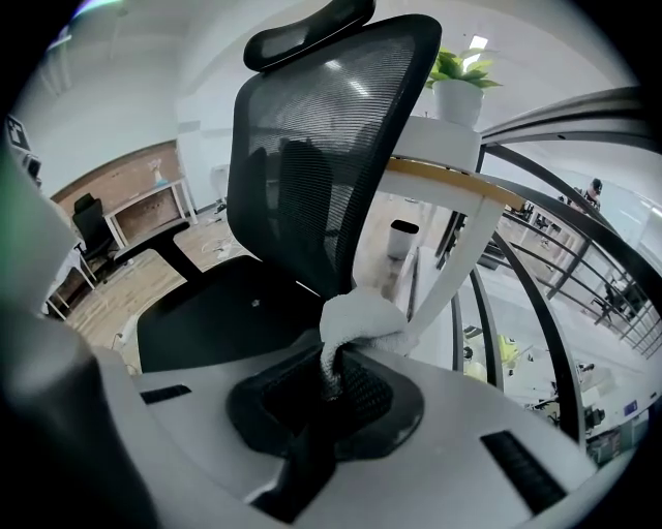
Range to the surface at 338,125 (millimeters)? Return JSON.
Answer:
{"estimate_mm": 176}
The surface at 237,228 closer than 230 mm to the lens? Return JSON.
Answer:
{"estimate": false}
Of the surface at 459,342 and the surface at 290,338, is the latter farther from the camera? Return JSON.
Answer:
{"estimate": false}
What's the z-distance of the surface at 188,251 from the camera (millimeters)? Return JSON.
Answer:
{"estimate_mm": 1340}
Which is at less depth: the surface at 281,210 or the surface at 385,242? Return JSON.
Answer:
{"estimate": "surface at 281,210"}
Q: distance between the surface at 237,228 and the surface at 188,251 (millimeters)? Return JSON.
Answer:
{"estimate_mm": 1572}
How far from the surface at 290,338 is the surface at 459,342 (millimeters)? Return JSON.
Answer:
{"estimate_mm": 568}
